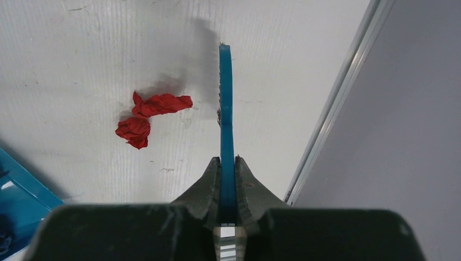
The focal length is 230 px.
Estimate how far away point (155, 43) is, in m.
0.23
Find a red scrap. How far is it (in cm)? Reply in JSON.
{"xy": [165, 103], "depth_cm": 23.8}
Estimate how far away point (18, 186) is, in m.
0.25
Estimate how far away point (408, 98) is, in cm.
27.2
